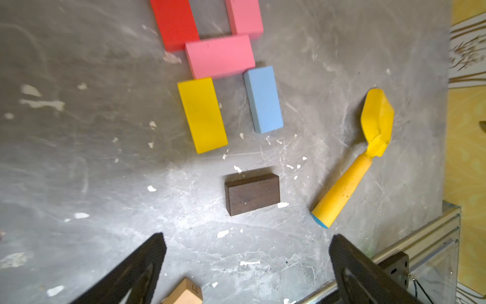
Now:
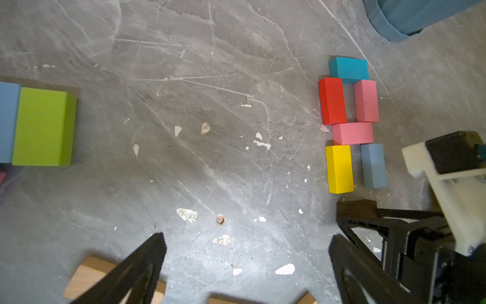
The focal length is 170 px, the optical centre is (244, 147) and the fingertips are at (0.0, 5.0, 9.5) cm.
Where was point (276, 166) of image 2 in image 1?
[85, 134]
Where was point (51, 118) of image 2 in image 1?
out of view
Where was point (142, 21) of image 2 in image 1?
out of view
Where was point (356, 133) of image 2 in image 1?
[224, 56]
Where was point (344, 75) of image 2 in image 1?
out of view
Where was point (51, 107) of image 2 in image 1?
out of view
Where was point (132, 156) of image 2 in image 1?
out of view
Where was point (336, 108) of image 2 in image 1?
[172, 18]
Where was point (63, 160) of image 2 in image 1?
out of view
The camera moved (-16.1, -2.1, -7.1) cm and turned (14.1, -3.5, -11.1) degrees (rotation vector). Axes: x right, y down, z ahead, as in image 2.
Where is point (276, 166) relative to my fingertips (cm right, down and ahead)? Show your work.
Same point in image 1: (85, 134)
Lens distortion: small
Without the rotation = (85, 134) rotated by (-14.1, 3.5, 11.1) degrees = (106, 148)
Disparity in x = 106 − 276 = -170 px
Pixels from centre = 106 − 244 = -138 px
Depth = (focal length × move right − pixels from centre × move ahead) ÷ disparity = (170 × (-16.1) − (-138) × (-7.1)) ÷ (-170) = (-2737 − 979.8) ÷ (-170) = -3716.8 ÷ (-170) = 21.9 cm
Right of the camera = (x − centre x) × depth ÷ focal length = (276 − 244) × 21.9 ÷ 170 = 4.1 cm
Down from the camera = (y − centre y) × depth ÷ focal length = (166 − 147) × 21.9 ÷ 170 = 2.4 cm
Offset = (right, down, depth) − fingertips = (4.1, 2.4, 21.9) − (0.0, 5.0, 9.5) = (4.1, -2.6, 12.4) cm
Between the fingers? no
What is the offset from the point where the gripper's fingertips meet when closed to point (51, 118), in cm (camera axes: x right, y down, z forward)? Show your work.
Same point in image 1: out of view, so can't triangulate
Depth by eye ≈ 14.2 cm
Right of the camera ≈ -16.2 cm
Down from the camera ≈ -2.2 cm
Offset = (right, down, depth) − fingertips = (-16.2, -2.2, 14.2) − (0.0, 5.0, 9.5) = (-16.2, -7.2, 4.7) cm
Between the fingers? no
